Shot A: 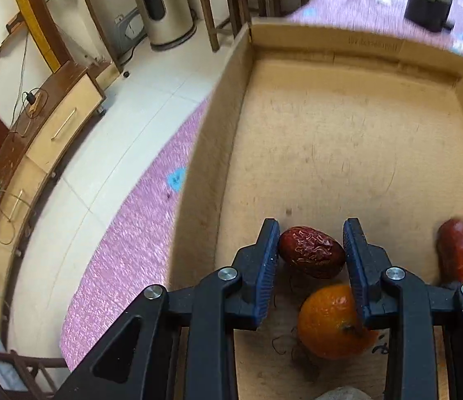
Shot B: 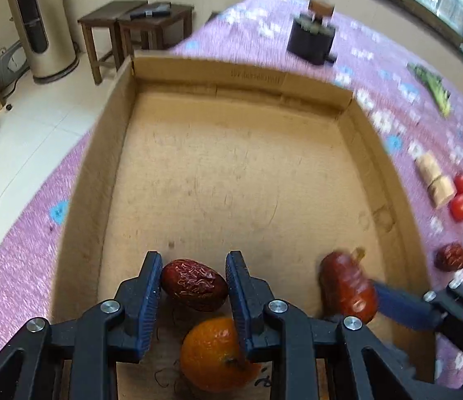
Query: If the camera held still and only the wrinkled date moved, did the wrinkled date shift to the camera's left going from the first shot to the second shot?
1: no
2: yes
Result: 2
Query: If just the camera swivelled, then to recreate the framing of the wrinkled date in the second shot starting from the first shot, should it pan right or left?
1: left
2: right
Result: 2
